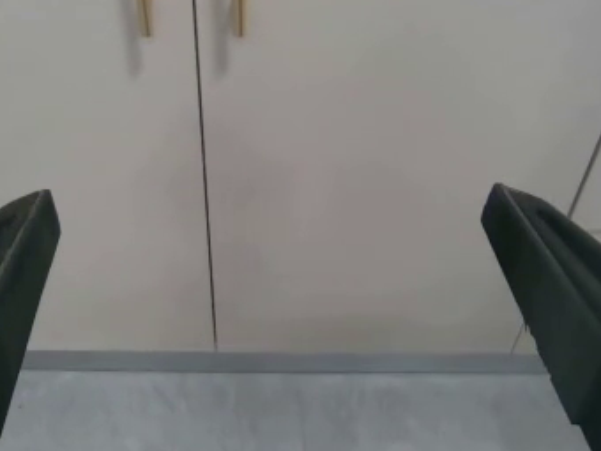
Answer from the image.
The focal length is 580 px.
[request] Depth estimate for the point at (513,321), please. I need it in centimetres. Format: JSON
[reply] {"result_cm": 78.1}
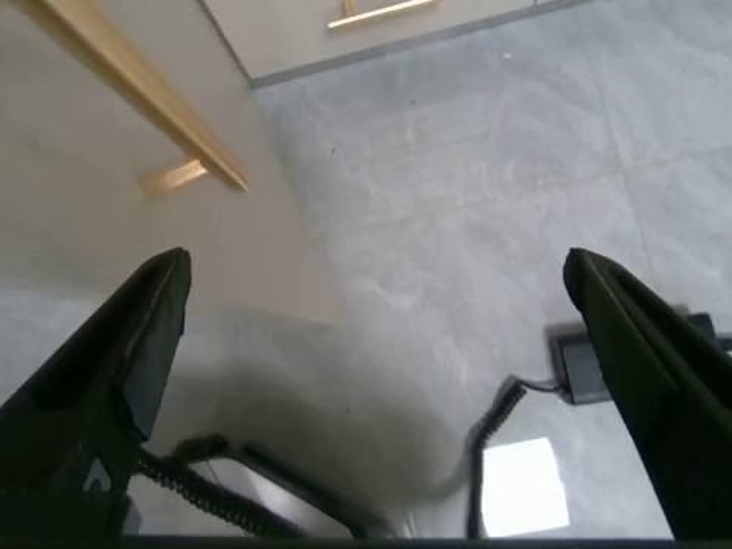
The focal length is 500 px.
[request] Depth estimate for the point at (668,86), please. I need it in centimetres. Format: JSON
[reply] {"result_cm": 78.4}
